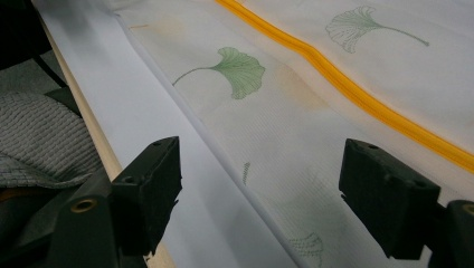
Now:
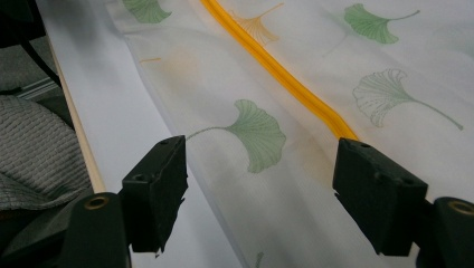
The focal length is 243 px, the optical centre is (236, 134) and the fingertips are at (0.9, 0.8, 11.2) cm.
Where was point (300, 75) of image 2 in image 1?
[277, 22]
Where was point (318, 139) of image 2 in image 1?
[295, 68]
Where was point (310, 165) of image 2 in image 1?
[288, 88]
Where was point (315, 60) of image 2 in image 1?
[290, 8]
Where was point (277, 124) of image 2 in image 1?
[257, 61]
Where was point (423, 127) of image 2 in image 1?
[392, 48]
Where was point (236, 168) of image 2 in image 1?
[221, 96]
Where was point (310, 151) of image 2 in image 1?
[287, 77]
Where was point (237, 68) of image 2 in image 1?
[219, 24]
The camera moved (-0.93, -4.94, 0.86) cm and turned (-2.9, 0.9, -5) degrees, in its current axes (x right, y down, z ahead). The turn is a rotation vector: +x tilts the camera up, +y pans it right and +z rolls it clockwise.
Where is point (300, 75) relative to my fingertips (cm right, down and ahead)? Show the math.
Same point in image 1: (277, 22)
Lens distortion: small
Corrected for the turn = (277, 22) rotated by (2.9, -0.9, 5) degrees = (284, 11)
Parallax in y = 11 - 75 = -64 px
Pixels from centre = 11 - 134 = -123 px
Depth = (focal length * move down - pixels from centre * move ahead) / parallax = (243 * (-4.94) - (-123) * 0.86) / (-64) = (-1200.42 - (-105.78)) / (-64) = -1094.64 / (-64) = 17.1 cm
Right of the camera = (x - centre x) * depth / focal length = (300 - 236) * 17.1 / 243 = 4.5 cm
Down from the camera = (y - centre y) * depth / focal length = (75 - 134) * 17.1 / 243 = -4.2 cm
From the fingertips = (right, down, depth) - fingertips = (4.5, -4.2, 17.1) - (0.9, 0.8, 11.2) = (3.6, -5.0, 5.9) cm
Between the fingers? no
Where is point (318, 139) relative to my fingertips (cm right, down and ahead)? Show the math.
Same point in image 1: (295, 68)
Lens distortion: small
Corrected for the turn = (295, 68) rotated by (2.9, -0.9, 5) degrees = (298, 60)
Parallax in y = 60 - 139 = -79 px
Pixels from centre = 60 - 134 = -74 px
Depth = (focal length * move down - pixels from centre * move ahead) / parallax = (243 * (-4.94) - (-74) * 0.86) / (-79) = (-1200.42 - (-63.64)) / (-79) = -1136.78 / (-79) = 14.4 cm
Right of the camera = (x - centre x) * depth / focal length = (318 - 236) * 14.4 / 243 = 4.9 cm
Down from the camera = (y - centre y) * depth / focal length = (139 - 134) * 14.4 / 243 = 0.3 cm
From the fingertips = (right, down, depth) - fingertips = (4.9, 0.3, 14.4) - (0.9, 0.8, 11.2) = (4.0, -0.5, 3.2) cm
Between the fingers? no
